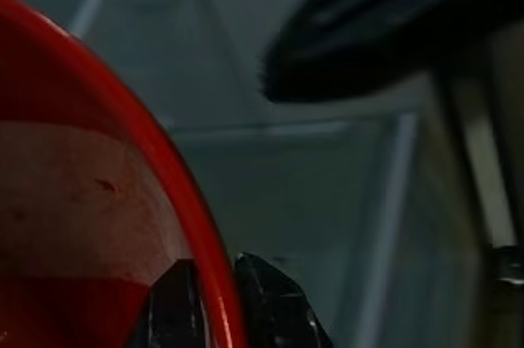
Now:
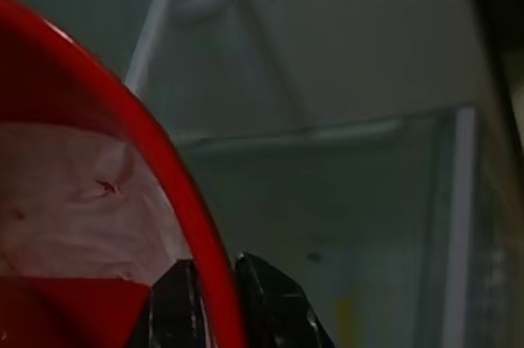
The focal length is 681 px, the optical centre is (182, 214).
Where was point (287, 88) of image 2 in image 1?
[242, 82]
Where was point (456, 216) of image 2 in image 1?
[383, 212]
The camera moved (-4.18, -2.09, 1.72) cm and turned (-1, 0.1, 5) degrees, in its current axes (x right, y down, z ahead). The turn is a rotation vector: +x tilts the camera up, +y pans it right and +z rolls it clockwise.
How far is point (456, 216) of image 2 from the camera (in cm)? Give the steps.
Same point in image 1: (383, 212)
Lens distortion: small
Without the rotation = (383, 212) rotated by (1, -0.1, -5) degrees = (380, 183)
Disparity in x = 380 − 456 = -76 px
Pixels from centre = 380 − 182 = 198 px
Depth = (focal length × move right − pixels from centre × move ahead) / disparity = (681 × (-4.18) − 198 × 1.72) / (-76) = (-2846.58 − 340.56) / (-76) = -3187.14 / (-76) = 41.9 cm
